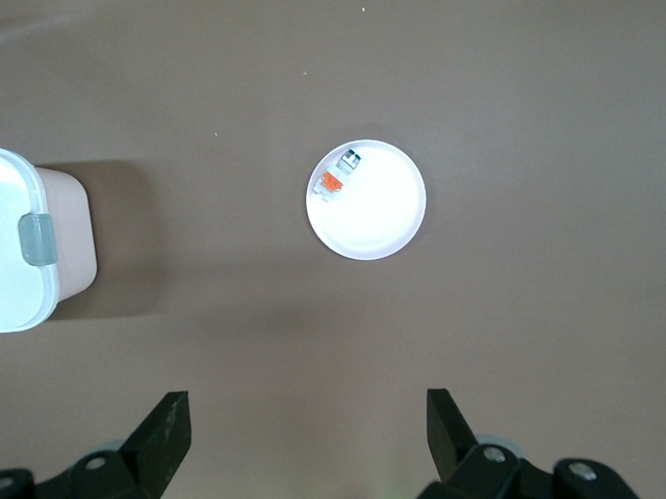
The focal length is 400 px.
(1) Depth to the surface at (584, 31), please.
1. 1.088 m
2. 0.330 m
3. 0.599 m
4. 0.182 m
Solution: 3
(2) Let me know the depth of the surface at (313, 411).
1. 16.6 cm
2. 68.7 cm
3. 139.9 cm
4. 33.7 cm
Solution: 2
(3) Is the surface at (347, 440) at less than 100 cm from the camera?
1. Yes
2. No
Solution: 1
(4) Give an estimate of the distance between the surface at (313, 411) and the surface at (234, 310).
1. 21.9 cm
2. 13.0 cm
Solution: 1
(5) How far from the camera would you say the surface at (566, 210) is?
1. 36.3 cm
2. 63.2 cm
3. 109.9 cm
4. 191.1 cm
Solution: 2
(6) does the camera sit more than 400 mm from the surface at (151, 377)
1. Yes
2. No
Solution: 1
